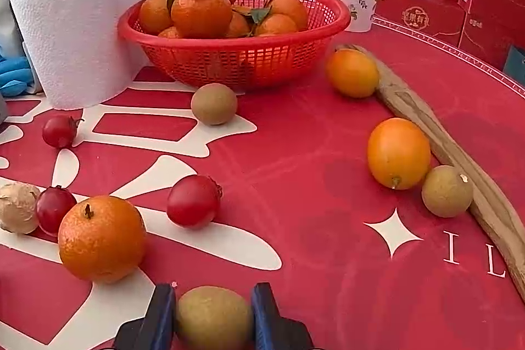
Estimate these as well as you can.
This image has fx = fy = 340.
[request] Camera-relative depth: does the big orange at pixel 101,238 move closer or farther to get to the kiwi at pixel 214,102?
[reply] Farther
[request] The kiwi is where the white paper roll has to end up. Which way does it move, left or right?
[reply] Right
[request] Moving the big orange at pixel 101,238 horizontally to reach the kiwi: right or left?
[reply] Right
[request] Is the kiwi less broad than 5.2 cm?
[reply] Yes
[request] The big orange at pixel 101,238 stays put while the white paper roll is moved to it. Is that move closer to the camera or farther from the camera?
[reply] Closer
[request] Toward the big orange at pixel 101,238, does the kiwi need to move up or down in the image?
[reply] Down
